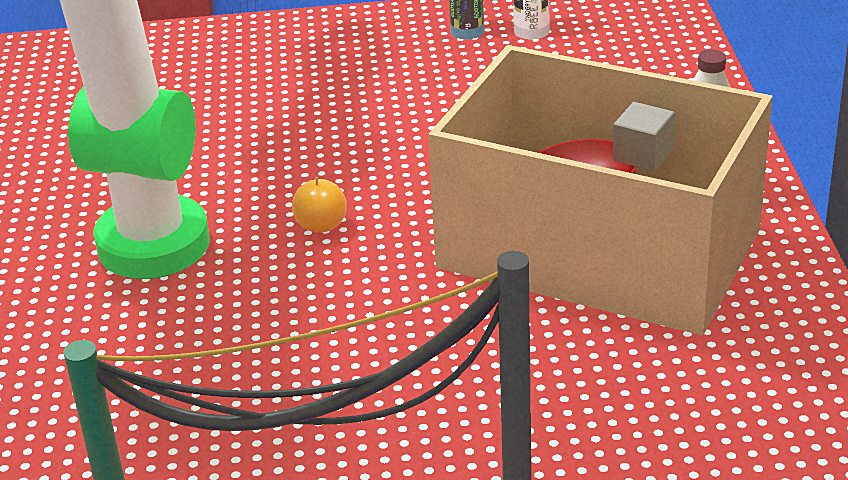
What's the camera's distance to the block at pixel column 643, row 136? [m] Format: JSON

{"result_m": 1.63}

Let me know the depth of pixel column 238, row 247. [m] Format: JSON

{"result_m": 1.75}

Pixel column 303, row 198 or pixel column 393, row 89: which one is nearer the camera? Format: JSON

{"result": "pixel column 303, row 198"}

